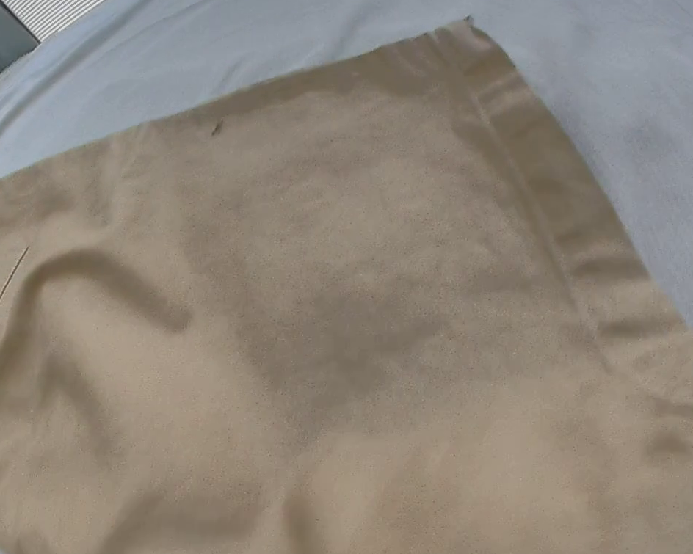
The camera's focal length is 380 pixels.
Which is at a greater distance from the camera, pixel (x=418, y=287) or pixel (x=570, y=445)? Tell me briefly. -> That would be pixel (x=418, y=287).
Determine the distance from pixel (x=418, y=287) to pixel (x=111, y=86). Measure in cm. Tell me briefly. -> About 36.9 cm, straight-line.
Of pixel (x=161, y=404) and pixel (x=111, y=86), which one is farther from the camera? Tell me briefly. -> My answer is pixel (x=111, y=86).
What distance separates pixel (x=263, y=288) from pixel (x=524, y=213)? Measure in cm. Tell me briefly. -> The distance is about 9.5 cm.
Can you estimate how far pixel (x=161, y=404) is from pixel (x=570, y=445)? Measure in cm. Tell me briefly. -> Roughly 12.4 cm in a straight line.
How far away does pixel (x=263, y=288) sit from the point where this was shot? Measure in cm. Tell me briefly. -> Looks like 14.1 cm.
